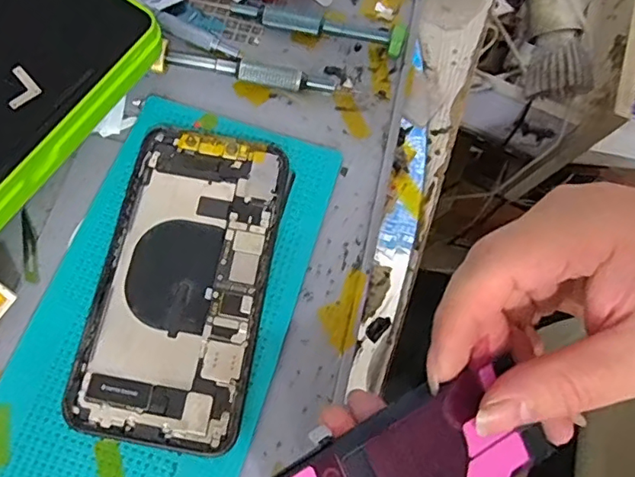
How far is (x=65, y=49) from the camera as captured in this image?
10.19 inches

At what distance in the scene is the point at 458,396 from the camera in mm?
206

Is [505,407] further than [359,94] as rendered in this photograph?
No

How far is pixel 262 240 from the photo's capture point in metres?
0.255

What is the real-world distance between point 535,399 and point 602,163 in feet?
2.378

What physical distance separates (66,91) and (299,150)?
4.69 inches

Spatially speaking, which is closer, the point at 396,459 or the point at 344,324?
the point at 396,459

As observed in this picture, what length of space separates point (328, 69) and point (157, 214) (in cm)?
12.8

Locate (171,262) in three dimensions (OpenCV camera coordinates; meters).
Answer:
(-0.069, 0.011, 0.249)

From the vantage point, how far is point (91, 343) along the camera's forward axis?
0.229 metres

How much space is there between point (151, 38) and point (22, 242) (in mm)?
119

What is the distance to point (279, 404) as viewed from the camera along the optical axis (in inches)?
9.37

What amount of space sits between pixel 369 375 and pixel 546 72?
10.81 inches

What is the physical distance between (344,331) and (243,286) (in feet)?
0.171

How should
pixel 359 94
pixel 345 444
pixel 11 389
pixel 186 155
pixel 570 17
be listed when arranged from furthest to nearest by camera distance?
pixel 570 17 > pixel 359 94 > pixel 186 155 > pixel 11 389 > pixel 345 444

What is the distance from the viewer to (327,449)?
0.183 m

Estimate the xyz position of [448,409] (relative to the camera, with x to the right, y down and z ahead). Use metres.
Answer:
(0.048, 0.064, 0.204)

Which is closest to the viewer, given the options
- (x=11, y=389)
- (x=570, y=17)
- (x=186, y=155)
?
(x=11, y=389)

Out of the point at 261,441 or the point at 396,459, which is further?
the point at 261,441

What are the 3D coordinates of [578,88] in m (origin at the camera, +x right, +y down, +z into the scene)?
(0.187, -0.108, 0.407)

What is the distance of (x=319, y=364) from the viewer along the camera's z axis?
0.246 m

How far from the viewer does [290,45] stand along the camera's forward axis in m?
0.312

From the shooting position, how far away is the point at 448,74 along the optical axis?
327 mm
